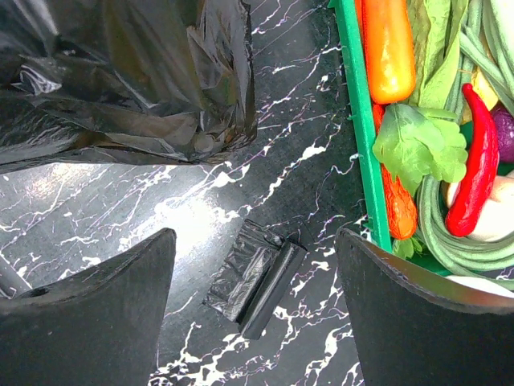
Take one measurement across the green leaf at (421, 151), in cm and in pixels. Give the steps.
Actual size ~ 8.3 cm
Edges: (374, 144), (465, 159)
Apparent size = sqrt((465 - 374)**2 + (159 - 144)**2) = 92 px
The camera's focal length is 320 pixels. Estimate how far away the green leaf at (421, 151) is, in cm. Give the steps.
Depth = focal length * actual size / apparent size = 320 * 8.3 / 92 = 28.9 cm
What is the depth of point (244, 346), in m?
0.386
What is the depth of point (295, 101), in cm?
36.2
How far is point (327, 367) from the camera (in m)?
0.395
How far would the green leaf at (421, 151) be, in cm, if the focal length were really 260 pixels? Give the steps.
Depth = focal length * actual size / apparent size = 260 * 8.3 / 92 = 23.5 cm
